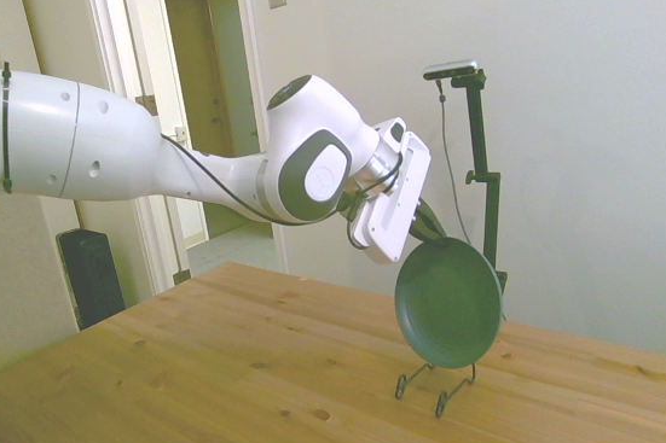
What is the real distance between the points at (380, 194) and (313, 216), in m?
0.122
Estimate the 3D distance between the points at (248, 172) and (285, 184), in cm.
8.4
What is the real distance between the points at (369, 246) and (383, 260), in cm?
2.9
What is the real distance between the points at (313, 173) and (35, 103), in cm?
27.8
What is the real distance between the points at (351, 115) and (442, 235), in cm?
25.5
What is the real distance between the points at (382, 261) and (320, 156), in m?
0.187
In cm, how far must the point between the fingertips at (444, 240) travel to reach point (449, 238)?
1.2
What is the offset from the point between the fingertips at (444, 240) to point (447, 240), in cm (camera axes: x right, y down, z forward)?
0.1, -0.1, -1.3
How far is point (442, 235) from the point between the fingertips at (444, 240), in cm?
2.2
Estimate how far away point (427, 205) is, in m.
0.702
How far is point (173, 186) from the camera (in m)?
0.570
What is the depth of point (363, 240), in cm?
61.9
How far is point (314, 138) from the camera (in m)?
0.548
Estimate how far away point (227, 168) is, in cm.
62.2
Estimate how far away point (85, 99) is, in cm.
41.7
